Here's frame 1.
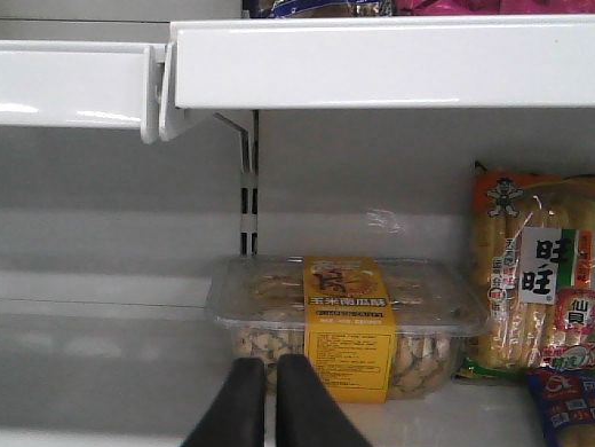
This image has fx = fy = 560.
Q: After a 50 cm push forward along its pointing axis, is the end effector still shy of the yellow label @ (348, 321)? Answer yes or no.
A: no
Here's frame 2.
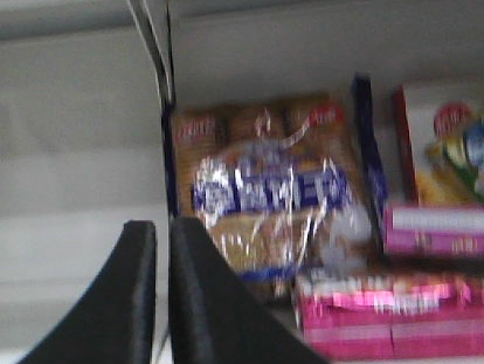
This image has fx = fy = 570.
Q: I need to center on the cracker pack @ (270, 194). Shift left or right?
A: Looks like right.
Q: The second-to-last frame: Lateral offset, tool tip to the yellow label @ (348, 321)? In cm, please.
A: Close to 6.8 cm to the right.
